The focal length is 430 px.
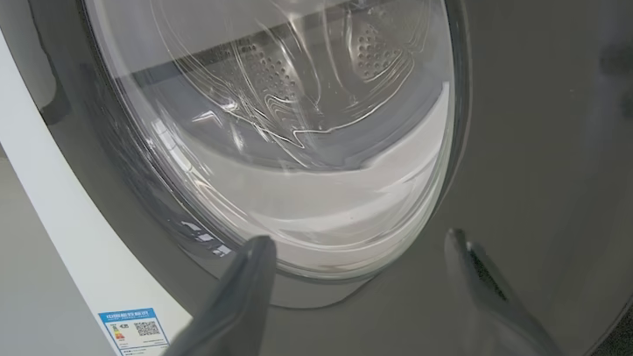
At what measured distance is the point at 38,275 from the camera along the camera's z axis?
0.849 metres

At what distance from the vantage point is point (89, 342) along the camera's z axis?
69.7 cm

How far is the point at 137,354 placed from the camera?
60.0 cm

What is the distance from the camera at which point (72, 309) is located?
76.5cm

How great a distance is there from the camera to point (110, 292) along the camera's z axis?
1.768 feet

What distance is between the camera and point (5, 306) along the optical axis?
0.787 metres

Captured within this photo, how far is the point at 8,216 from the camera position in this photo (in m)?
1.039

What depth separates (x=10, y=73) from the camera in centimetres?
40.0
